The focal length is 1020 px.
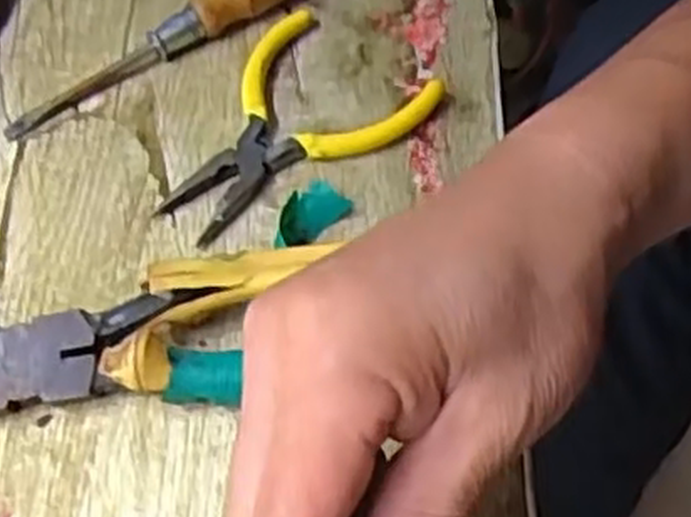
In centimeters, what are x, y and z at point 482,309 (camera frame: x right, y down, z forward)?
(3.1, 1.2, 23.2)

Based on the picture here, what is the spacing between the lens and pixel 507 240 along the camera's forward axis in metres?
0.243

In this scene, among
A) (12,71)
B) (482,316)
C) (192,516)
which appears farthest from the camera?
(12,71)

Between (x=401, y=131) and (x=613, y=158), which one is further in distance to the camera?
(x=401, y=131)

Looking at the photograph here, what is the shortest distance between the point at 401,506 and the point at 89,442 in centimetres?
13.7

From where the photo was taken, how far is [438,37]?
1.505 ft

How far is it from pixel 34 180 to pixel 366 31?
0.157 metres

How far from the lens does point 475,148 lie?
1.349 feet

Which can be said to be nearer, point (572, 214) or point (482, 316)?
point (482, 316)

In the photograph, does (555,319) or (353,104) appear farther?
(353,104)

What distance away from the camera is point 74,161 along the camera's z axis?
0.413 meters

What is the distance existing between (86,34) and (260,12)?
7.6cm

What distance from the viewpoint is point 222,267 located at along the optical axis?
0.348 meters

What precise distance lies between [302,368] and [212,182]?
0.190 metres

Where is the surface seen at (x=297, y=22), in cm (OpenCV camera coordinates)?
(-2.0, -10.1, 45.3)

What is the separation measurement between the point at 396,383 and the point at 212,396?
12.7cm

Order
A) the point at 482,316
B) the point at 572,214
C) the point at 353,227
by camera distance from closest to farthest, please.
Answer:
1. the point at 482,316
2. the point at 572,214
3. the point at 353,227

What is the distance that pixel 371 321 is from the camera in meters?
0.225

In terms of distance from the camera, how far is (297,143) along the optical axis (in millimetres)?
407

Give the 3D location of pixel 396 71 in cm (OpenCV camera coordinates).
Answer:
(2.2, -7.9, 44.5)

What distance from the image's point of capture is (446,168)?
411mm

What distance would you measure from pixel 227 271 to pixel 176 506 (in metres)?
0.080

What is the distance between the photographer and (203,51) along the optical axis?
0.450 meters
